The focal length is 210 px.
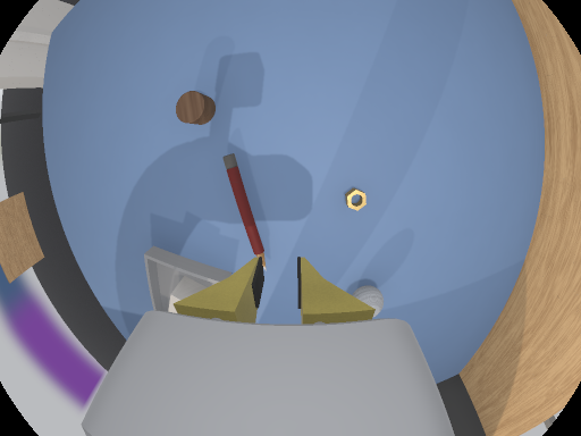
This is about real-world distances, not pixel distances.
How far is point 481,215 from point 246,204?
0.32 m

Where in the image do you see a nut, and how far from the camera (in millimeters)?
(355,204), 205 millimeters

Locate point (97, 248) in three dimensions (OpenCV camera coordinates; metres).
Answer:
(-0.346, 0.054, 0.253)

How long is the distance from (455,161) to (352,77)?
0.15 m

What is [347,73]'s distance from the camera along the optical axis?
16.3 centimetres

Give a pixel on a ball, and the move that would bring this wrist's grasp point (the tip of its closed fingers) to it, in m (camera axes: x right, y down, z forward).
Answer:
(370, 298), offset (0.098, 0.062, 0.094)

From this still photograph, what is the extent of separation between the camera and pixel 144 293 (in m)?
0.28

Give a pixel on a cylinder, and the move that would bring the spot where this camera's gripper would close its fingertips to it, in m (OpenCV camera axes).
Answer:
(195,108), offset (-0.079, -0.128, 0.035)

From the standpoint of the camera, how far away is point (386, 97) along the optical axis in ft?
0.56

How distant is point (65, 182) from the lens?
8.33 inches

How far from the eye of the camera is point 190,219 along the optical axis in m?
0.23

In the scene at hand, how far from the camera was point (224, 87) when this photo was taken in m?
0.17

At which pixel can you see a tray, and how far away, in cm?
(170, 277), 25.5 cm

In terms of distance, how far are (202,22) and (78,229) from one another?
0.40m

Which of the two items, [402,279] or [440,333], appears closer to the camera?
[402,279]

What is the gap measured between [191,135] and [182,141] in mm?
13

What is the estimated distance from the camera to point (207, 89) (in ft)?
0.57

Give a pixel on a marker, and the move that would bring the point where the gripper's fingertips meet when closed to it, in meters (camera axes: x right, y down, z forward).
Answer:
[244,206], offset (-0.040, -0.042, 0.084)

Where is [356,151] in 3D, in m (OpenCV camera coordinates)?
(0.066, -0.066, 0.191)

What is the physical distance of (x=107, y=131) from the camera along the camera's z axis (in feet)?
0.61

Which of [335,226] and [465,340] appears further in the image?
[465,340]

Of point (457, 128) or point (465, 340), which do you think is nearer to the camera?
point (457, 128)
